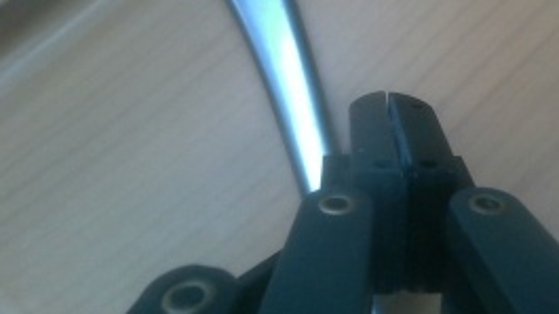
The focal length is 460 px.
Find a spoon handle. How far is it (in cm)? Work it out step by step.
Location: (268, 51)
Opposite edges: (257, 61), (307, 40)
Size in pixels = √((307 - 257)² + (61 - 40)²) = 54 px
Actual size ≈ 1.4 cm
Distance = focal length · actual size / size in pixels = 460 · 1.4 / 54 = 11.9 cm
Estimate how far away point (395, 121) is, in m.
0.089
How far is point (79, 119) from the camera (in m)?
0.112
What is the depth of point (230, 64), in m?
0.117
